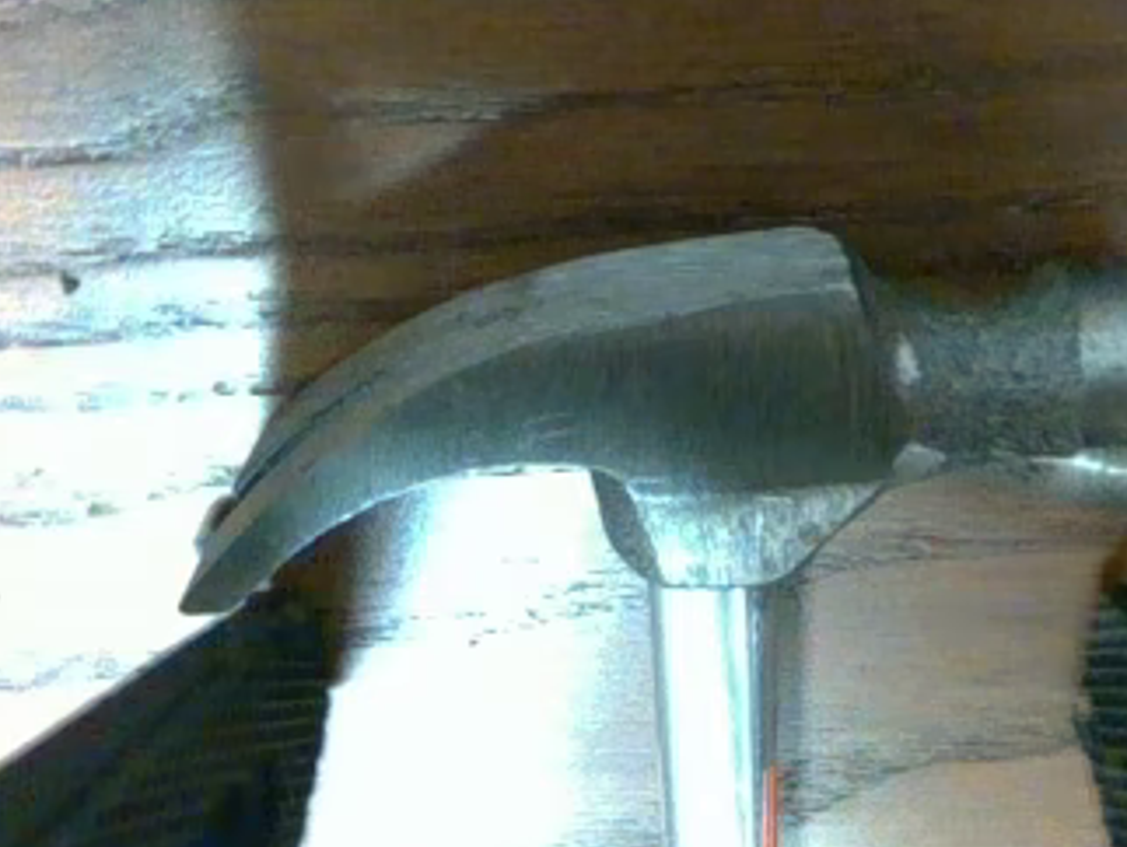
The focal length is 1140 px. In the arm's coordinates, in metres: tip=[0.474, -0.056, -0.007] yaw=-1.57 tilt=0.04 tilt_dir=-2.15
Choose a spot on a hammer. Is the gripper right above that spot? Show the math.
Hammer: at (757, 386)
Spot straight below the gripper: (694, 681)
Gap right in the picture ≈ 0.004 m
Gap up in the picture ≈ 0.037 m
Picture right, in the arm's axes = (cos(yaw), sin(yaw)) = (cos(-1.57), sin(-1.57)) = (0.001, -1.000)
Picture up, in the arm's axes = (-sin(yaw), cos(yaw)) = (1.000, 0.001)
Move = gap right × picture right + gap up × picture up = 0.004 × (0.001, -1.000) + 0.037 × (1.000, 0.001) = (0.037, -0.004) m
Target = tip + move = (0.474, -0.056) + (0.037, -0.004) = (0.511, -0.060) m
Length of the move = √(0.037² + (-0.004)²) = 0.037 m
Lined up (within 0.02 m)? 0.037 ≥ 0.02, so no
